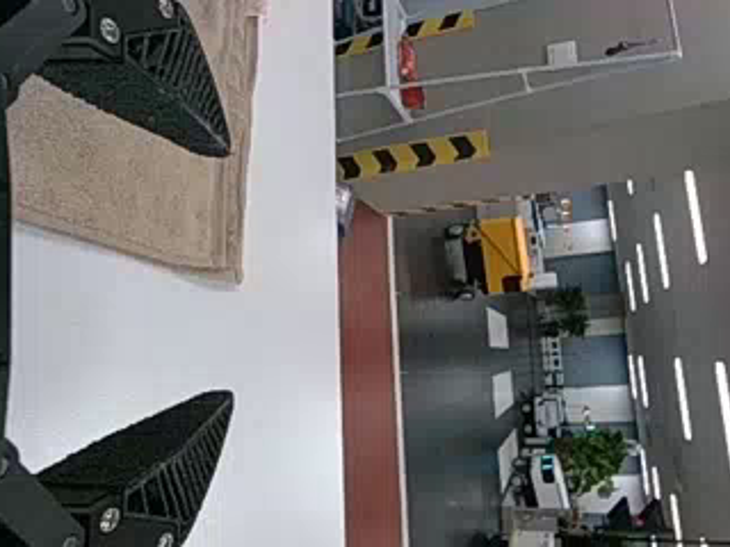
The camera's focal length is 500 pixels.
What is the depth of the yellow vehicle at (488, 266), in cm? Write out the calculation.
Physical size ≈ 68.4 cm
Edge pixels: (483, 222), (492, 292)
Size in pixels = √((492 − 483)² + (292 − 222)²) = 71 px
Distance = focal length × physical size ÷ size in pixels = 500 × 68.4 ÷ 71 = 481.7 cm
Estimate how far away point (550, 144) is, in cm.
220.7
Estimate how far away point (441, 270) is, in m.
4.654
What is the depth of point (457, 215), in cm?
546.6
